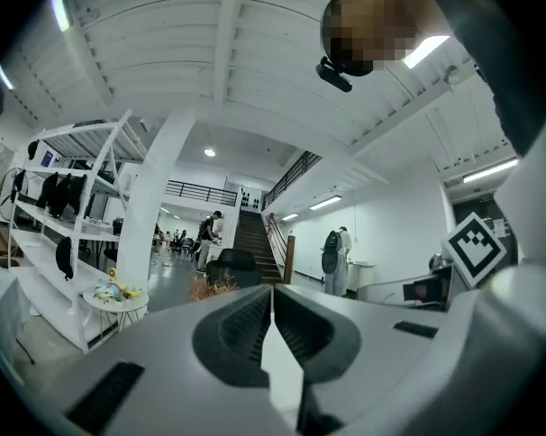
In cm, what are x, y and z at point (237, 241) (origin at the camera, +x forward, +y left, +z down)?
(294.9, 79.3, 53.5)

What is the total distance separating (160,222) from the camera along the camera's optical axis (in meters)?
5.281

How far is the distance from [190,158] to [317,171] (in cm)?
641.3

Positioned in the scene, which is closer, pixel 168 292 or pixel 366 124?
pixel 366 124

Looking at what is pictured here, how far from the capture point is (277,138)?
1652 mm

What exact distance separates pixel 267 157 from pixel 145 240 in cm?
629.0

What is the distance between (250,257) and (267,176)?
617.1 cm

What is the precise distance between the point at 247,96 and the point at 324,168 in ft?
6.216

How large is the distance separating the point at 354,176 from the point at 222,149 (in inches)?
224.09

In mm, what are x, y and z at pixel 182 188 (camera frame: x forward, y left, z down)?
(5484, 4143, -1359)

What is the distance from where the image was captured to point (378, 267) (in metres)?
2.230

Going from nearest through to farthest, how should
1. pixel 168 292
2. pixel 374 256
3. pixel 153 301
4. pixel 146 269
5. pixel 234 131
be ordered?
1. pixel 146 269
2. pixel 153 301
3. pixel 168 292
4. pixel 374 256
5. pixel 234 131

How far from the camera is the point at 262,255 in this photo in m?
3.909

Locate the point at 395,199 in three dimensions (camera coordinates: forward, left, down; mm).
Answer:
(2149, -2393, -368)

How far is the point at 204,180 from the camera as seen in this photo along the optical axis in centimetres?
613.3

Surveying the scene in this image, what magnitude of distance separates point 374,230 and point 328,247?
3.605 ft

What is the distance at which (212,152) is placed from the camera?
558.3 centimetres

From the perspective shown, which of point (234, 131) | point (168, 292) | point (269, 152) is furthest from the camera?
point (269, 152)

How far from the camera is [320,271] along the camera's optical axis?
3.821m

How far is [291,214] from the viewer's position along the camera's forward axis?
5196 millimetres

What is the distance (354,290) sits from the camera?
8.410 feet

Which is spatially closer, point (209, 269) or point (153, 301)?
point (209, 269)

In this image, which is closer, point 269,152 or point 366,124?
point 366,124
